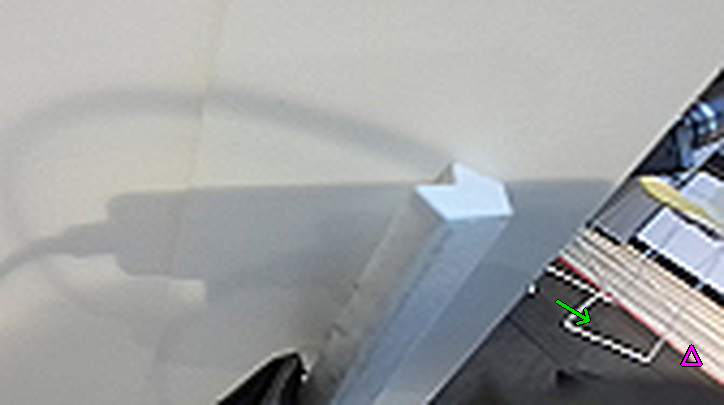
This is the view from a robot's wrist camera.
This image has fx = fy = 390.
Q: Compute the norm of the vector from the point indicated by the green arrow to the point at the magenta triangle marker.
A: 0.72 metres
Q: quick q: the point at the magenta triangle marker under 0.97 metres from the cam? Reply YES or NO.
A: NO
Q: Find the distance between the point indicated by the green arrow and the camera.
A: 2.21 metres
